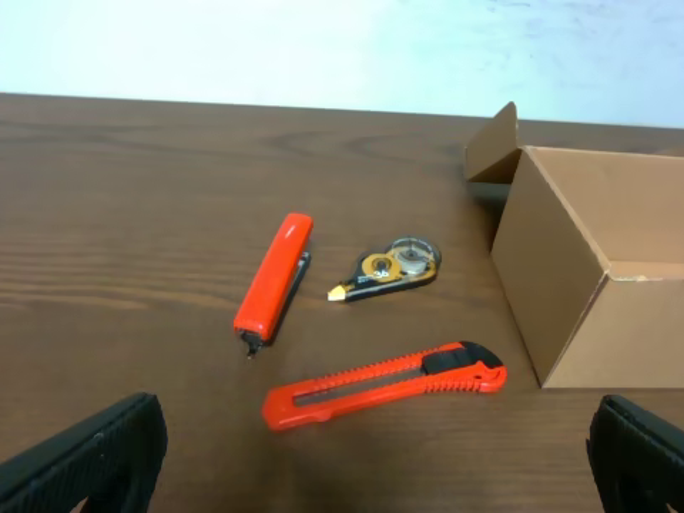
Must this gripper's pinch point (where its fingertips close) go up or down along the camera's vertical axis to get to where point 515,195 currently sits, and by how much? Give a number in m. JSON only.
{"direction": "up", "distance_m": 0.077}

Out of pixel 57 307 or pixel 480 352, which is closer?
pixel 480 352

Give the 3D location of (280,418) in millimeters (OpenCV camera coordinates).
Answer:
(-33, 87, 252)

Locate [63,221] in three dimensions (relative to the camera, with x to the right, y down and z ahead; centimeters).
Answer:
(-22.4, -2.8, 38.8)

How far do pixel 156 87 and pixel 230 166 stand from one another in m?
0.192

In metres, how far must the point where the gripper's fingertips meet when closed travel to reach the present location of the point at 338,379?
0.181

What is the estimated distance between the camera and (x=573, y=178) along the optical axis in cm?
33.3

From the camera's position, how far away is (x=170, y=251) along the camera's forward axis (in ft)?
1.198

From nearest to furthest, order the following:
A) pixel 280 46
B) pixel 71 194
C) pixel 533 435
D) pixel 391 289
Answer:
pixel 533 435, pixel 391 289, pixel 71 194, pixel 280 46

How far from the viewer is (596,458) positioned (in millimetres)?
90

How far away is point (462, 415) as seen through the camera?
266 mm

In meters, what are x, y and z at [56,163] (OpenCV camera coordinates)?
(-0.270, -0.088, 0.455)

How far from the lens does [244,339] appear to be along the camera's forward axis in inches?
11.27

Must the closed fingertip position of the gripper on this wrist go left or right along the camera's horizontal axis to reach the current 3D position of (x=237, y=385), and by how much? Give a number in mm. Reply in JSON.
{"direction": "left", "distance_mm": 67}

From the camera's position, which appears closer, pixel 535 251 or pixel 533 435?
pixel 533 435

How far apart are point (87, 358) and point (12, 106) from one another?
1.344ft

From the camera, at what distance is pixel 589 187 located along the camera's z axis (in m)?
0.337

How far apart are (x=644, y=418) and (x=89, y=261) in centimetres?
36.5

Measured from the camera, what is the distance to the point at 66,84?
0.570 meters

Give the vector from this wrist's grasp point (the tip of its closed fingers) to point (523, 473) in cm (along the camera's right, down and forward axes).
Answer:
(9.2, 8.3, 14.5)

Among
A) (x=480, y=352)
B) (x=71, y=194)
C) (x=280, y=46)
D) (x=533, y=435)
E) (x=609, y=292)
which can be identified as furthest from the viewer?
(x=280, y=46)

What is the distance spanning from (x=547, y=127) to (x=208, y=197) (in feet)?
1.464

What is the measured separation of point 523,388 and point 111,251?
0.311 metres

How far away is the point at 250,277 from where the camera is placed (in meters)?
0.348

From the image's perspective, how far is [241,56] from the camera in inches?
21.74

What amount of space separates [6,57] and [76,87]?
7.2 centimetres

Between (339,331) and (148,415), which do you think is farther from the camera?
(339,331)
